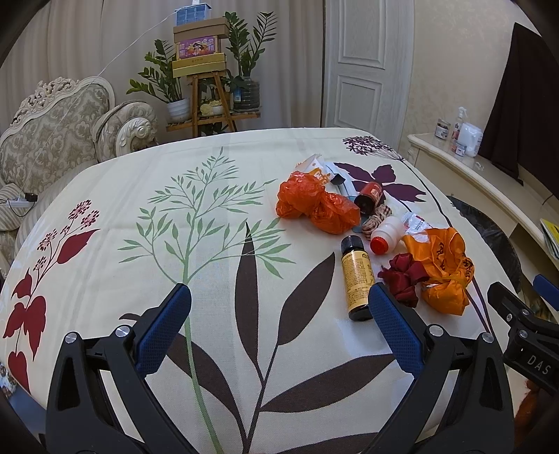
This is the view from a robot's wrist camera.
**Is the gap between the camera and the yellow-labelled brown bottle at x=356, y=277 smaller than 10 cm?**
Nope.

**the depth at the red-orange bag at x=314, y=204?**
19.3 cm.

**Camera distance of the floral tablecloth at x=209, y=244?**
19.6 cm.

